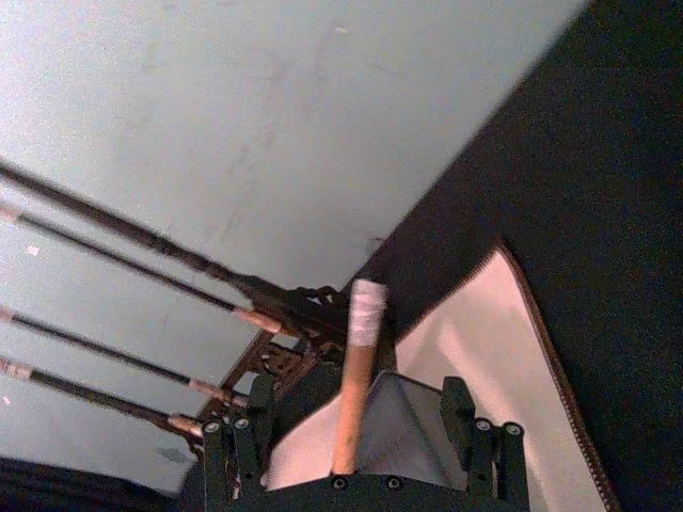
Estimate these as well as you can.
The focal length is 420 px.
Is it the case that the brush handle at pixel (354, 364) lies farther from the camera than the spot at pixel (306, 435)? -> No.
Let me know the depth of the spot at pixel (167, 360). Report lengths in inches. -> 26.2 in.
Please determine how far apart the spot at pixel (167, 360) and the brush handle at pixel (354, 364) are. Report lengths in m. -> 0.546 m.
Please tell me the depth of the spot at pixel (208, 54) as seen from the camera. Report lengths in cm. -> 36.3 cm.
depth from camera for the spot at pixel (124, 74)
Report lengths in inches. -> 14.8 in.
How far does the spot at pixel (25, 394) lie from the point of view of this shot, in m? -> 0.742 m.
